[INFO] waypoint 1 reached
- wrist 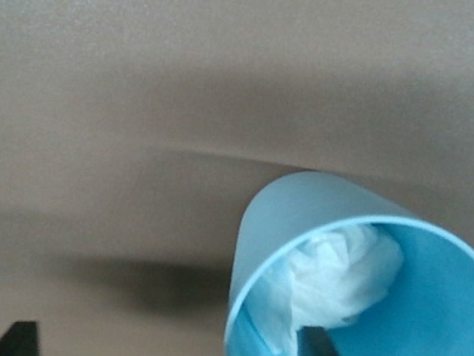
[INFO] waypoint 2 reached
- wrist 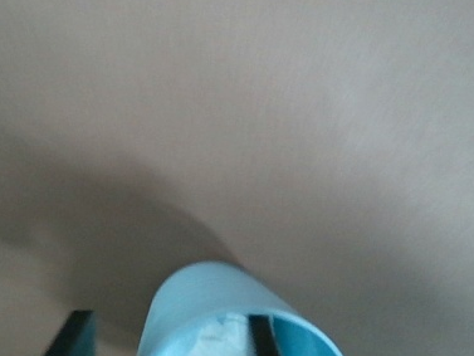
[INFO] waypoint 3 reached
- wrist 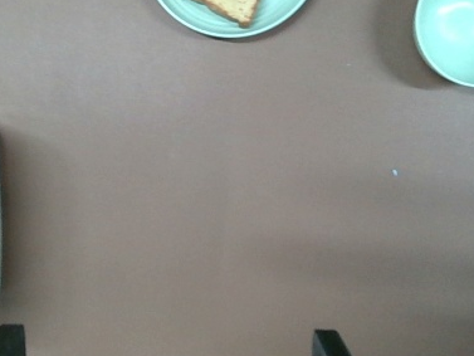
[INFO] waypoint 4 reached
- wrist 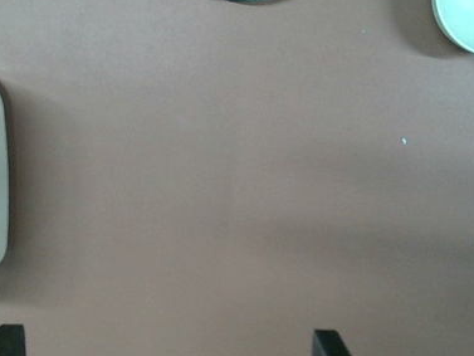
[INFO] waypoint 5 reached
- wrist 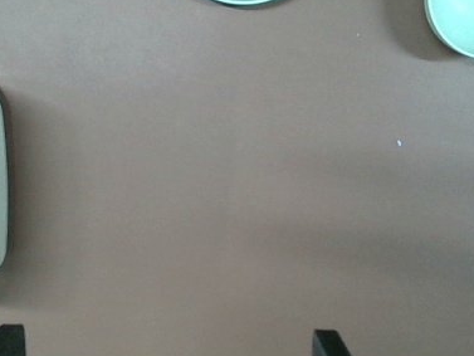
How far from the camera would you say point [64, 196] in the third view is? ~57.9 cm
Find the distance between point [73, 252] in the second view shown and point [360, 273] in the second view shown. ~13.3 cm
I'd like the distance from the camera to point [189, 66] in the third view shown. ~55.5 cm
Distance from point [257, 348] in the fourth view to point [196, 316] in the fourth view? ~8.8 cm
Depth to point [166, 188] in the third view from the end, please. ~57.5 cm
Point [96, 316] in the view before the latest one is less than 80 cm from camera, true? Yes
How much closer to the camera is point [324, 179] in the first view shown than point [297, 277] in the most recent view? 41.9 cm
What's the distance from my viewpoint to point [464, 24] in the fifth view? ~54.3 cm
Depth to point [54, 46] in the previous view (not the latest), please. ~55.1 cm
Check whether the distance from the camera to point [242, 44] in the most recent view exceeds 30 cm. Yes
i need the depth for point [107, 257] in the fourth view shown ~60.2 cm
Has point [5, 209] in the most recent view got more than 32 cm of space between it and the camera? Yes
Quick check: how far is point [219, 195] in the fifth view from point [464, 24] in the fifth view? ~33.0 cm
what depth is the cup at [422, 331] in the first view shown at ~16.9 cm
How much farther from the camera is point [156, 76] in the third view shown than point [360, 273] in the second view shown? 32.3 cm
